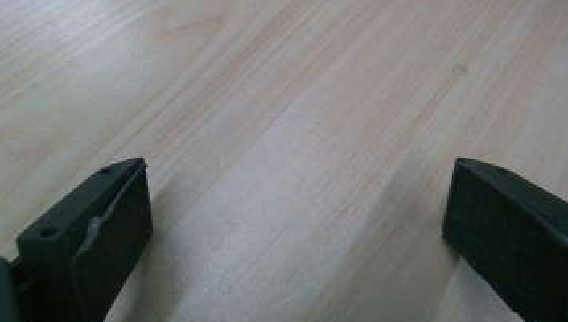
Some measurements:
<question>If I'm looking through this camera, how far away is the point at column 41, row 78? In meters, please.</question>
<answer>approx. 0.128 m</answer>
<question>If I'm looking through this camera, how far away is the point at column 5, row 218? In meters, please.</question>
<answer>approx. 0.104 m</answer>
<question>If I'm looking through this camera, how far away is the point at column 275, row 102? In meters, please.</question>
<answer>approx. 0.129 m</answer>
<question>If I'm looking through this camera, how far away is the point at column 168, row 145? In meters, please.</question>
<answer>approx. 0.119 m</answer>
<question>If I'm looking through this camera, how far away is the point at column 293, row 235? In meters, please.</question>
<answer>approx. 0.108 m</answer>
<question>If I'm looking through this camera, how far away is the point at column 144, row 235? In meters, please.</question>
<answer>approx. 0.089 m</answer>
